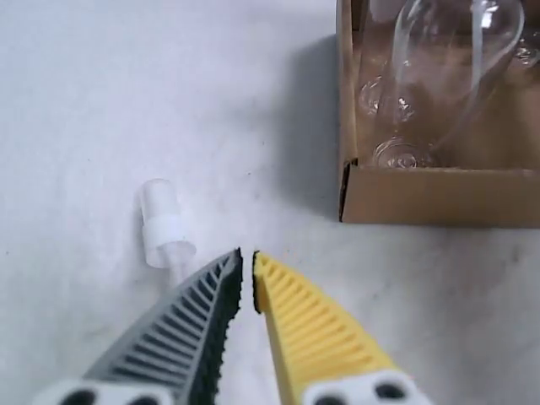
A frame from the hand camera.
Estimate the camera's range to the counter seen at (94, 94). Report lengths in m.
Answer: about 0.244 meters
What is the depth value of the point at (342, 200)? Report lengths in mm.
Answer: about 174 millimeters
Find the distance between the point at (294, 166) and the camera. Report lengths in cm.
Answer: about 20.2 centimeters
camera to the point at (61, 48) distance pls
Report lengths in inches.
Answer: about 10.7 inches
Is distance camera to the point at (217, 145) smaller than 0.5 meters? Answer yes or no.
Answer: yes
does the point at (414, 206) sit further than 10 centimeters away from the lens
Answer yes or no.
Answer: yes
